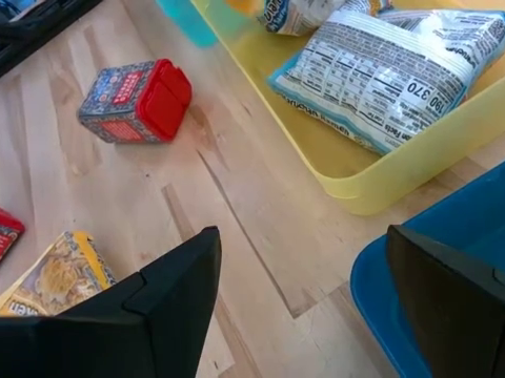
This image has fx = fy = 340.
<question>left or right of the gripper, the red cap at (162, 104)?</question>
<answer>That's left.</answer>
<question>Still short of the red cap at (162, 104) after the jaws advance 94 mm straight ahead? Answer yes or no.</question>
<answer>Yes.</answer>
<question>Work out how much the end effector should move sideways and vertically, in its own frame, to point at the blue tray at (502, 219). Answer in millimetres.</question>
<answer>You'd move 106 mm right and 23 mm down.</answer>
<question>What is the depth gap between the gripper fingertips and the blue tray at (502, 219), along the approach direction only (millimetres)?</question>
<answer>Close to 64 mm.</answer>
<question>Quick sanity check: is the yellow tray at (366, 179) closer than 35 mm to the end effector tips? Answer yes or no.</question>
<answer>No.</answer>
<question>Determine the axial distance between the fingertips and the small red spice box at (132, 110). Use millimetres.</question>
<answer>That'd be 189 mm.</answer>
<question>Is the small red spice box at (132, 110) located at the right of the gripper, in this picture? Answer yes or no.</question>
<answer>No.</answer>
